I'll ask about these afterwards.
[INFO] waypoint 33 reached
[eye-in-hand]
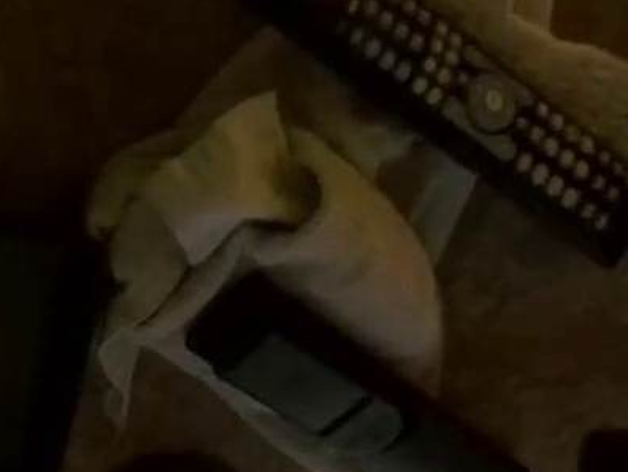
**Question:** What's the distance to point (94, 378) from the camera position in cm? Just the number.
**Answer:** 57.6

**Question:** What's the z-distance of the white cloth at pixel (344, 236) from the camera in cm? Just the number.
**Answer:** 50.5

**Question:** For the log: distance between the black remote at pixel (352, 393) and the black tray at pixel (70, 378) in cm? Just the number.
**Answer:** 13.1

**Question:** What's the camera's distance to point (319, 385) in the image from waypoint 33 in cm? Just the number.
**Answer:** 54.7

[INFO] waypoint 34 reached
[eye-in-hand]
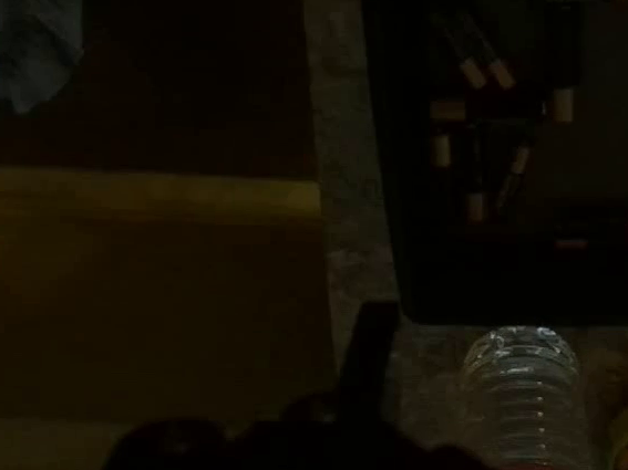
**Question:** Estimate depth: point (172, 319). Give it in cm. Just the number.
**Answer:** 86.7

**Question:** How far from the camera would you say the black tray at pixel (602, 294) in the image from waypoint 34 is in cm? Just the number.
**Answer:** 34.8

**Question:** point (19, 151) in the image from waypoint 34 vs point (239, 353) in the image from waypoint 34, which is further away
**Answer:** point (19, 151) in the image from waypoint 34

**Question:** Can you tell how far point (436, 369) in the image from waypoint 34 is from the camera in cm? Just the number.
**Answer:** 44.7

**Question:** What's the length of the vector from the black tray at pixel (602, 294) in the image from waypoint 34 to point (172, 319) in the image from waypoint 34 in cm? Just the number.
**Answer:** 58.6

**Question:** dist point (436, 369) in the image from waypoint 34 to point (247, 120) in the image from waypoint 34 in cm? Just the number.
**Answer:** 63.8

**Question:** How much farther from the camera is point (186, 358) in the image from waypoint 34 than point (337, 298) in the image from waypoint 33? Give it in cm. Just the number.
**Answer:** 28.4

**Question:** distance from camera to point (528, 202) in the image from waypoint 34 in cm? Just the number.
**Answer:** 36.5

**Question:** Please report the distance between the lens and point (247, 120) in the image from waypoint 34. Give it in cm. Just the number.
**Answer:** 102.9

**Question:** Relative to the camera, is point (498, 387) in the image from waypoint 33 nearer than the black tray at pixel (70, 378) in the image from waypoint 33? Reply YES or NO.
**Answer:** NO

